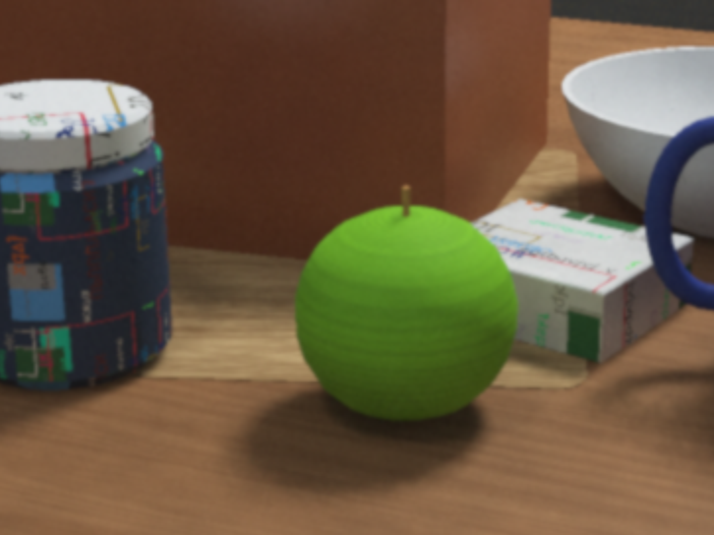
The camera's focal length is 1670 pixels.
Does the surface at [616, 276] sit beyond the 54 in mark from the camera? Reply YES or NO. NO
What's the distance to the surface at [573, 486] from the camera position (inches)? I'd say 21.1 in.
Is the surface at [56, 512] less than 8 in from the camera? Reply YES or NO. NO
